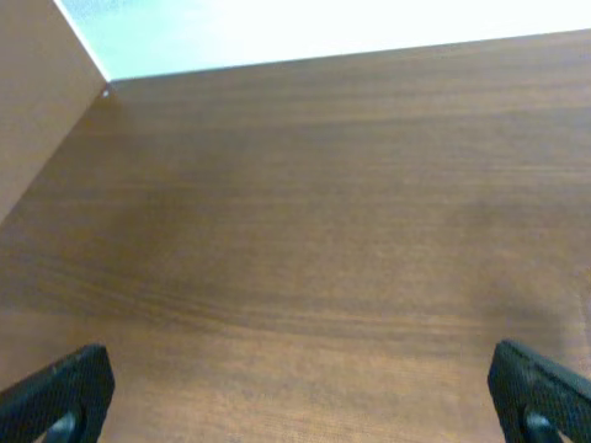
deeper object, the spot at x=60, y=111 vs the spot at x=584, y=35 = The spot at x=60, y=111
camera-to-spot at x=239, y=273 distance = 15.3 inches
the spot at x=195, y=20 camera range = 23.3 inches
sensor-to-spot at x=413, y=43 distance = 21.5 inches
